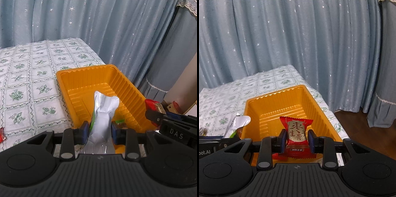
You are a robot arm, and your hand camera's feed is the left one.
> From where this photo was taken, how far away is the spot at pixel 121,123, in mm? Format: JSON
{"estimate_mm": 303}
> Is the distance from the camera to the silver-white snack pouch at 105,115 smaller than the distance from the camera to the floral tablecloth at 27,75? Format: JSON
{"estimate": true}
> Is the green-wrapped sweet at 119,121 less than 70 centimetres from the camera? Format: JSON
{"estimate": true}
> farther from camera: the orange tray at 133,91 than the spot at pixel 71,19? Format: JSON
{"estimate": false}
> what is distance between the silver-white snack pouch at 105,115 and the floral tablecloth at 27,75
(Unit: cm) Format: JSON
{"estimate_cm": 36.1}
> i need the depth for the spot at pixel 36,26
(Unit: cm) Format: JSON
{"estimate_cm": 51.8}
